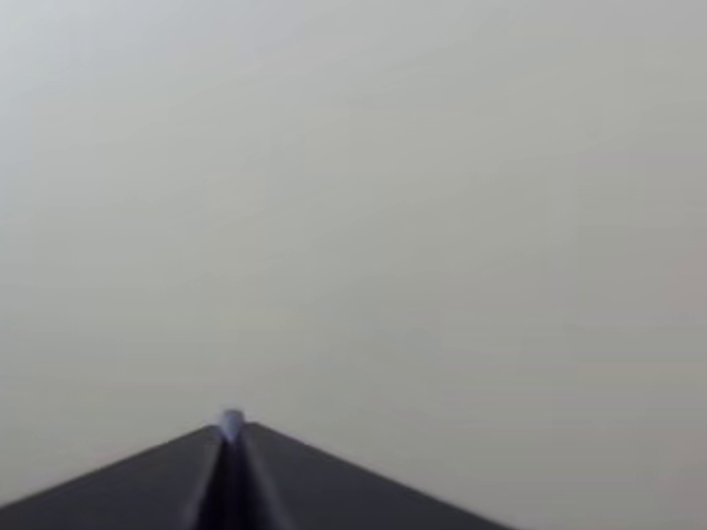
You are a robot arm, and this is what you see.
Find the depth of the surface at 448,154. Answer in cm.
Roughly 65.8cm
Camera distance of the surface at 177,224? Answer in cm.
Roughly 66.7cm
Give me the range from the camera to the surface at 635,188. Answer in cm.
Roughly 66.4cm
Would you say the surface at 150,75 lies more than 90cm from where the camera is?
No
